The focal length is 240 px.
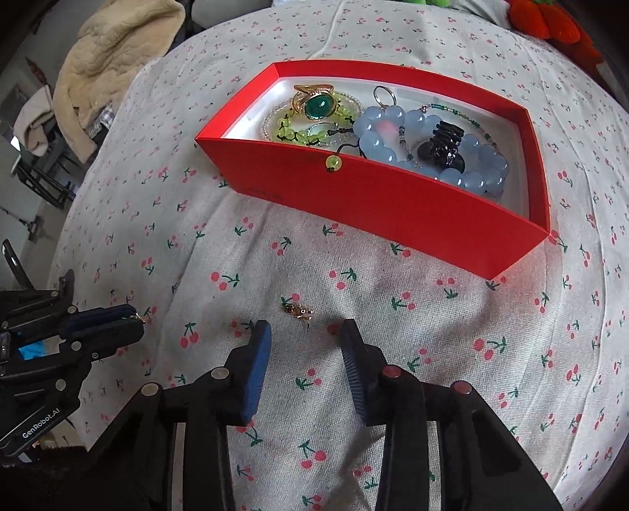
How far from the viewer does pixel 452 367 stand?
0.311 feet

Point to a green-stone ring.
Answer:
(316, 103)

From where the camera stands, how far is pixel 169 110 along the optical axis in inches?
10.00

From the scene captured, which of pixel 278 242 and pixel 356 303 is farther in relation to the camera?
pixel 278 242

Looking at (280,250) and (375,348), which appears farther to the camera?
(280,250)

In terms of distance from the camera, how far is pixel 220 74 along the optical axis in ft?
0.79

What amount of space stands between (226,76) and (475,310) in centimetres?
35.9

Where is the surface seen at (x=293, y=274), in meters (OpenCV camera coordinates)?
(-0.008, 0.005, 0.134)

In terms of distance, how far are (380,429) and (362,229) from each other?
10.6cm

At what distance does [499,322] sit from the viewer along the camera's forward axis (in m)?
0.09

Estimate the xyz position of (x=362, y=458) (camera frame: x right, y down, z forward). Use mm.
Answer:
(27, 94, 88)

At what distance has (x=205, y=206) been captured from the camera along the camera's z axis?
162mm

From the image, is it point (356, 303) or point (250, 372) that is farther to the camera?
point (356, 303)

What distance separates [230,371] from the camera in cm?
7.8

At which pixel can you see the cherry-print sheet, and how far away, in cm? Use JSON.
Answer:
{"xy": [432, 353], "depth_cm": 10.1}

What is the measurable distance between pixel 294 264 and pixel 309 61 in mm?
142

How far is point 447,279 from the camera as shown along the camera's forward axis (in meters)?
0.11

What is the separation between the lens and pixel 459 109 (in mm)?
99

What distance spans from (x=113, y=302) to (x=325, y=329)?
0.19 metres
